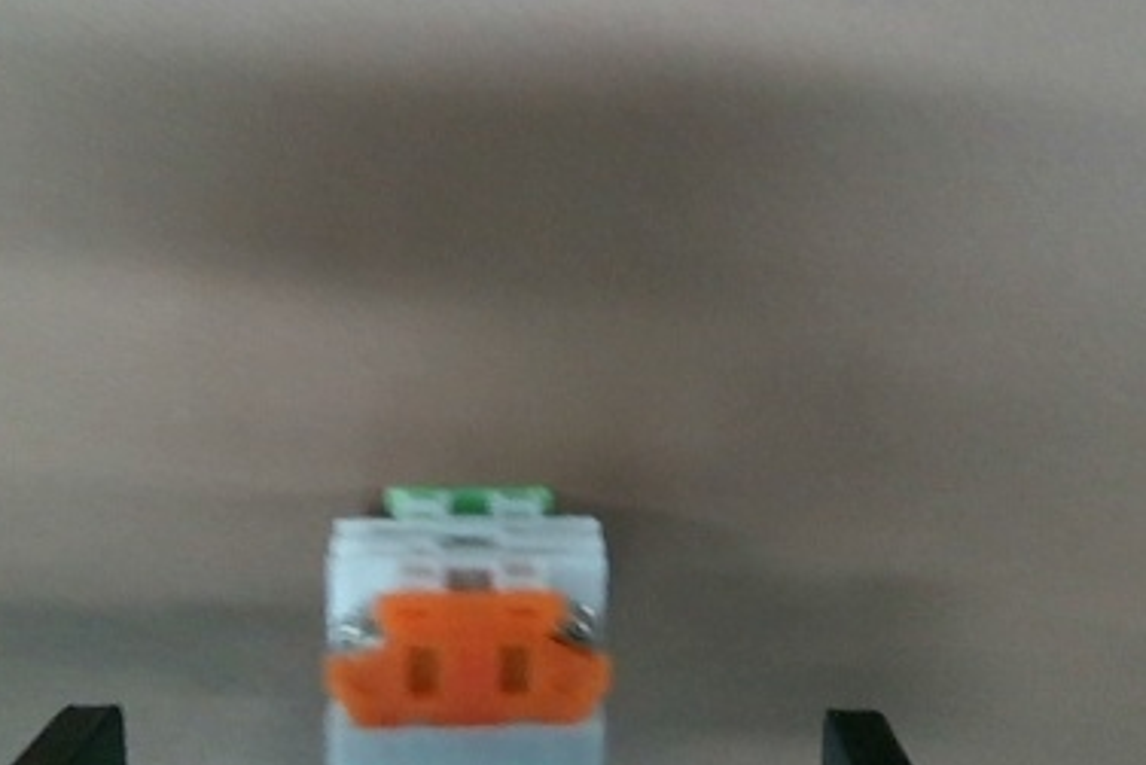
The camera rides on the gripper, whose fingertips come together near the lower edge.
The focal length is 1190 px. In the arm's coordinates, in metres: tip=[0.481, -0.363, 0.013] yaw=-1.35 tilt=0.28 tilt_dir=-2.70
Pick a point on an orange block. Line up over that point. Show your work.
Orange block: pixel (470, 668)
Spot straight below the gripper: (477, 737)
Gap right in the image ≈ 0.001 m
Gap up in the image ≈ 0.025 m
Image right, in the arm's axes = (cos(yaw), sin(yaw)) = (cos(-1.35), sin(-1.35)) = (0.219, -0.976)
Image up, in the arm's axes = (-sin(yaw), cos(yaw)) = (0.976, 0.219)
Move = gap right × image right + gap up × image up = 0.001 × (0.219, -0.976) + 0.025 × (0.976, 0.219) = (0.025, 0.004) m
Goal = tip + move = (0.481, -0.363) + (0.025, 0.004) = (0.506, -0.359) m
Distance to move = √(0.025² + 0.004²) = 0.025 m
Lined up to begin with (within 0.02 m)? 0.025 ≥ 0.02, so no
